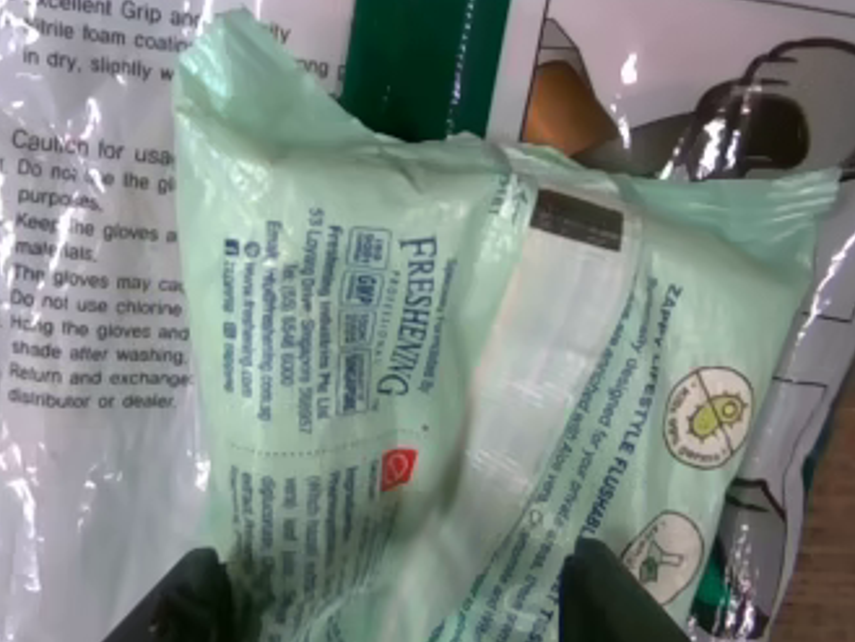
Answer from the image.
| the packet at (676, 9) height off gripper centerline, wrist view (mm; positive means down) | -58 |
